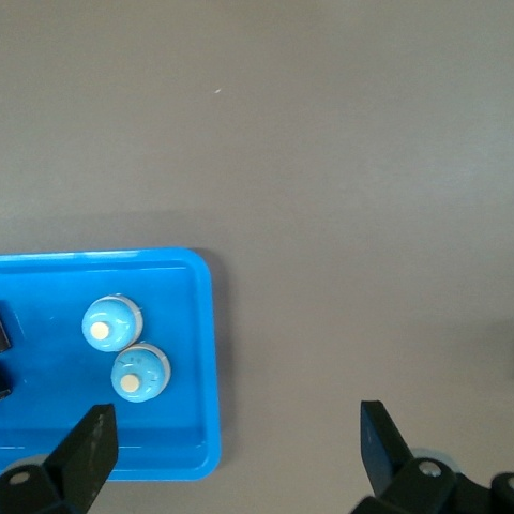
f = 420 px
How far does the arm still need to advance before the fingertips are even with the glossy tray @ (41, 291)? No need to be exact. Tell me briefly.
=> About 33cm.
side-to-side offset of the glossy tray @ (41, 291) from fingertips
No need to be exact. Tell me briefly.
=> Maybe 25cm to the left.
